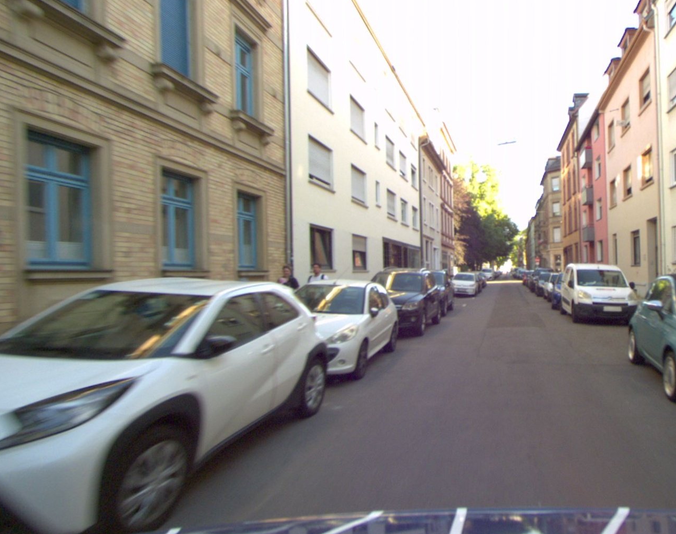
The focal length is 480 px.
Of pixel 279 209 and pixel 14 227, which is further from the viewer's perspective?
pixel 279 209

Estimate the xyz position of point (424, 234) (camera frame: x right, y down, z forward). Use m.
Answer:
(6.21, -2.27, 32.76)

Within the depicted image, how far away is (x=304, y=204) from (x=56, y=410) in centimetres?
1171

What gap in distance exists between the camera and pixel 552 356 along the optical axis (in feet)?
27.2

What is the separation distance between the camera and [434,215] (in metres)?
38.7

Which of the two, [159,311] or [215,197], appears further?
[215,197]

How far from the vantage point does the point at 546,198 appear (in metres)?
66.0

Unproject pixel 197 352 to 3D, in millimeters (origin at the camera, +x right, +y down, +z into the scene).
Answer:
(-969, 642, 3987)

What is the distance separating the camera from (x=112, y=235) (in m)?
8.30

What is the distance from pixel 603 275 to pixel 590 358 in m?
6.99

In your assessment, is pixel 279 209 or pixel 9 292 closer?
pixel 9 292

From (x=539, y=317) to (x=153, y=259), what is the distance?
11.3 m

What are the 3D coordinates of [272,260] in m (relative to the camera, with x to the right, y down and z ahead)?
(-1.44, -0.15, 12.83)

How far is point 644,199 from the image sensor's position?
60.0ft

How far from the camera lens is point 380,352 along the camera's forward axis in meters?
8.59

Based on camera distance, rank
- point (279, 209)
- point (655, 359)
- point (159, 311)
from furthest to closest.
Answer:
point (279, 209)
point (655, 359)
point (159, 311)

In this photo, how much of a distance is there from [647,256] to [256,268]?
16166 millimetres

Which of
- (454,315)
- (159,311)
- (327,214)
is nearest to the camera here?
(159,311)

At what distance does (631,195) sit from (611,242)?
5.90 meters

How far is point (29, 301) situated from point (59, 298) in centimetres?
39

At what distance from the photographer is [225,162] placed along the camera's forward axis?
11012mm

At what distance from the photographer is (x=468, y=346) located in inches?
400

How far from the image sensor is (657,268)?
17.6 meters
